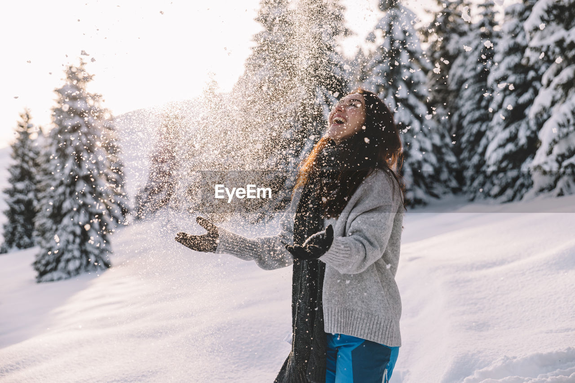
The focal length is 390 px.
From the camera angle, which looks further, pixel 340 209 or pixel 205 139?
pixel 205 139

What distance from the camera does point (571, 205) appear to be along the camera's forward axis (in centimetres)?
988

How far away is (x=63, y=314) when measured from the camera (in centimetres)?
998

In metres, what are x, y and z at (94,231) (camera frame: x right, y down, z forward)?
(-8.20, 1.69, 16.41)

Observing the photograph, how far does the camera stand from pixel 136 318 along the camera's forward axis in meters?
5.12

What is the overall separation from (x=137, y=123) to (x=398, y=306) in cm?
2763

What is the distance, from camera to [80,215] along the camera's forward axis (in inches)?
634

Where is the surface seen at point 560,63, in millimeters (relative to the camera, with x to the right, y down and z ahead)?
(7960, -3728, 11273)

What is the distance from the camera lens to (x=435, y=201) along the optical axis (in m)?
17.4

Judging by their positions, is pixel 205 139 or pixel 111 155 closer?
pixel 205 139

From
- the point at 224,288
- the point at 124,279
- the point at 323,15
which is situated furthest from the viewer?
the point at 124,279

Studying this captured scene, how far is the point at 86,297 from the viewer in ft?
38.3

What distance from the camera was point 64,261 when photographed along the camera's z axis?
1614 centimetres

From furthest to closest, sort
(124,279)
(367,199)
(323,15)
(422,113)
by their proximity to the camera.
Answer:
(422,113) > (124,279) > (323,15) > (367,199)

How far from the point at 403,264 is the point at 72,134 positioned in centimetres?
1495

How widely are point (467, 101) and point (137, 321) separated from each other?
57.4 feet

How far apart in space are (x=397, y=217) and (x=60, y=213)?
17.6 meters

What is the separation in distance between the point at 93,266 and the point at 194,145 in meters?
7.84

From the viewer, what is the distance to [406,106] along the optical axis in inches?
619

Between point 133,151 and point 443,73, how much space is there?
139 ft

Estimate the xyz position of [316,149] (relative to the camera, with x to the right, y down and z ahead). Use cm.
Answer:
(15, -21, 195)

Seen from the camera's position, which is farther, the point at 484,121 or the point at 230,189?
the point at 484,121

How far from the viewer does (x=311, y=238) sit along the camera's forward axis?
147cm
